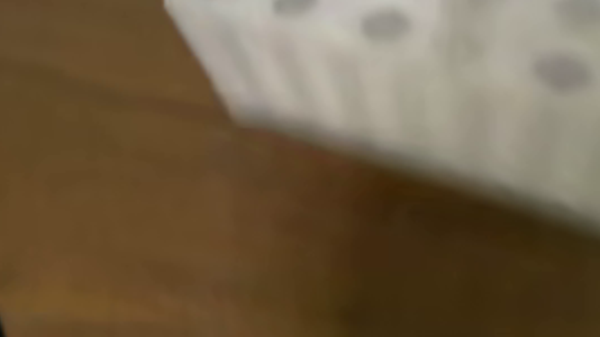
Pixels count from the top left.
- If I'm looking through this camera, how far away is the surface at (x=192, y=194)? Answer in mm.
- Around 320 millimetres.
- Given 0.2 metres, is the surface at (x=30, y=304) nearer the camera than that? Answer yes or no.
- No.
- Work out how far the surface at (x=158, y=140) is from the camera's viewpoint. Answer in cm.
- Its depth is about 33.4 centimetres.
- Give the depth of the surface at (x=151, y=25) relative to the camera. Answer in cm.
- It's about 36.0 centimetres away.
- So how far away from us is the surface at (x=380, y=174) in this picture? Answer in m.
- That's 0.305 metres.
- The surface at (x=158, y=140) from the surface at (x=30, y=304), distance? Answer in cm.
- Just about 8.5 centimetres.
